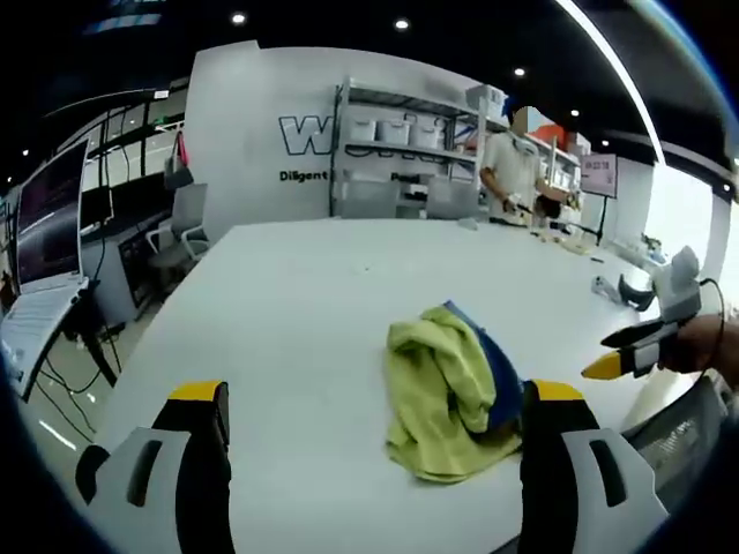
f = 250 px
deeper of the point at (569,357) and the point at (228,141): the point at (228,141)
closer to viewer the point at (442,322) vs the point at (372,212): the point at (442,322)
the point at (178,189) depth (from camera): 5.1 ft
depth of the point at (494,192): 4.5 ft
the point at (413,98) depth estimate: 6.6 ft
